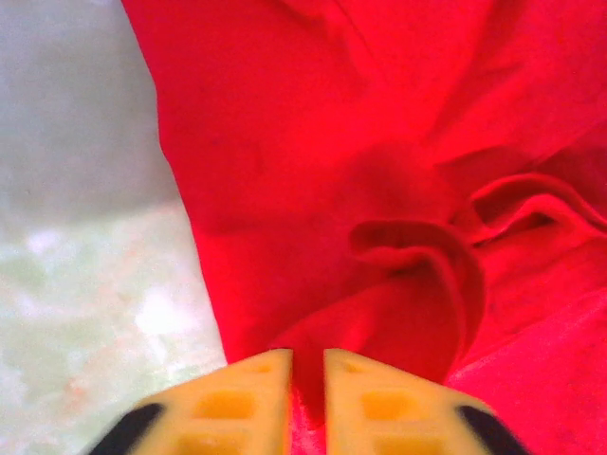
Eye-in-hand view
1. What lateral offset separates the red cloth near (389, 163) from the gripper's fingertips?
2.9cm right
2. How far forward until the jaws are level with the red cloth?
6.4cm
3. Would the jaws have to travel up or down in the wrist-cam image to be aimed directly at the red cloth?
Up
